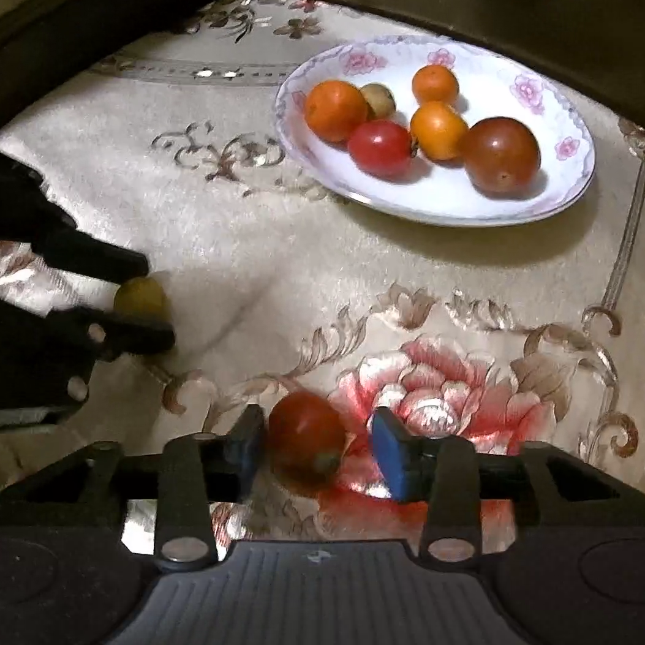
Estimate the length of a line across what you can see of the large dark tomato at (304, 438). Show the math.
Physical size ≈ 2.8 cm
Endpoints: (291, 478), (318, 395)
Size in pixels = √((318 − 291)² + (478 − 395)²) = 87 px
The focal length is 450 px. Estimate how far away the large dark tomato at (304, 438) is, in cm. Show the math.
Depth = focal length × physical size / size in pixels = 450 × 2.8 / 87 = 14.5 cm
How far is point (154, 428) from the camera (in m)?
0.169
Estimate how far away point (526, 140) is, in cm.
19.5
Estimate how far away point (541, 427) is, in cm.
16.3
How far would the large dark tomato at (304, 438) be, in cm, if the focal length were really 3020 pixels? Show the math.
Depth = focal length × physical size / size in pixels = 3020 × 2.8 / 87 = 97.2 cm
